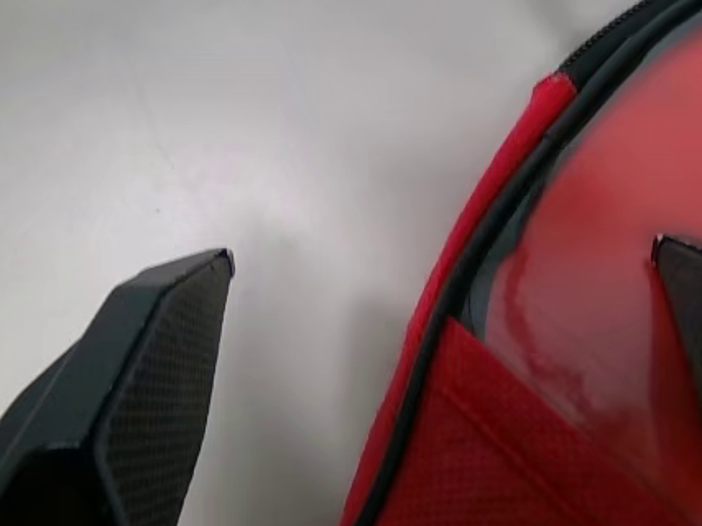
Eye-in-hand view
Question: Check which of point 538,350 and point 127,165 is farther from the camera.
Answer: point 127,165

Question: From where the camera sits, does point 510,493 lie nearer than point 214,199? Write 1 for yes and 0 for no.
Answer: 1

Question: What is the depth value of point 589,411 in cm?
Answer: 9.8

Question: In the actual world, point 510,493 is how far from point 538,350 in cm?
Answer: 2.3

